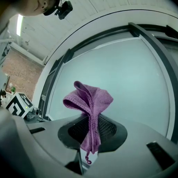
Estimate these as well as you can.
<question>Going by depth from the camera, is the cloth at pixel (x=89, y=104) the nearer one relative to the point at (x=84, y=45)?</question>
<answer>Yes.</answer>
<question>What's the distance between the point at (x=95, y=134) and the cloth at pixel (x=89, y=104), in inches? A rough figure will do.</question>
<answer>About 2 in.</answer>
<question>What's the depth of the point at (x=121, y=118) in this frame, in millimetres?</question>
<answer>Estimated at 272 mm.</answer>
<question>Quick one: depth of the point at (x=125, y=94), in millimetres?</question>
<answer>Approximately 307 mm.</answer>
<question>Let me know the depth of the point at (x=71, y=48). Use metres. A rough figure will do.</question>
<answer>It's 1.36 m away.</answer>
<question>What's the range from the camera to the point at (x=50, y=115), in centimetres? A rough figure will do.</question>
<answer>85 cm from the camera.</answer>
